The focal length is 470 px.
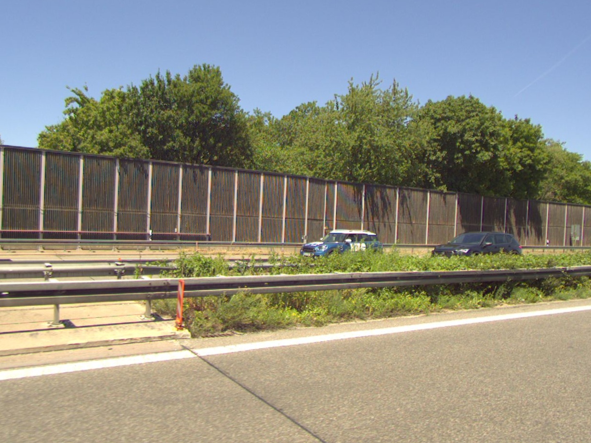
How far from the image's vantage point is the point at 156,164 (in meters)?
27.8

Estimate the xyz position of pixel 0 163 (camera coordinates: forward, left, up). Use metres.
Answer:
(16.01, 10.68, 2.02)

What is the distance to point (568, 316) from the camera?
965 cm

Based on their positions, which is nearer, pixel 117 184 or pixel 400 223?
pixel 117 184

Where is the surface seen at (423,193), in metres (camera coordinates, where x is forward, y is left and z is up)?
(44.25, -11.18, 2.37)

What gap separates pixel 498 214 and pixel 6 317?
2026 inches

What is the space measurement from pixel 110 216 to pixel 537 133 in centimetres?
4612

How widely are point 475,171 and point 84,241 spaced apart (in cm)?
3893

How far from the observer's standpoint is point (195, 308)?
6.79 meters

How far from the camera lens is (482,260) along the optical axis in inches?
467

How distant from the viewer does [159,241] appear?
26.6 metres

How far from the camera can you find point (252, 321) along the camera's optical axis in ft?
24.7

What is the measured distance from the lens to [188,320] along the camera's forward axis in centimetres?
676

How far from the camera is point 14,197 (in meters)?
16.3

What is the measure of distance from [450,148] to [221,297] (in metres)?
42.1

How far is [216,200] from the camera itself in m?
30.3

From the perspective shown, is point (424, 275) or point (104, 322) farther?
point (424, 275)

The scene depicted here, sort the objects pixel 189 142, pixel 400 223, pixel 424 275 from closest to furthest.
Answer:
pixel 424 275 → pixel 189 142 → pixel 400 223

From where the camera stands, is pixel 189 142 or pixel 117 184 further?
pixel 189 142

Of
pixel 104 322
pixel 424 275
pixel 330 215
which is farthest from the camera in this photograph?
pixel 330 215

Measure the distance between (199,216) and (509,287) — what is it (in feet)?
66.7

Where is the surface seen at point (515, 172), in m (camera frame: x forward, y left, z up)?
(52.65, -22.44, 4.86)

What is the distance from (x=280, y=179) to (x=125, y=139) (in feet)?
36.4
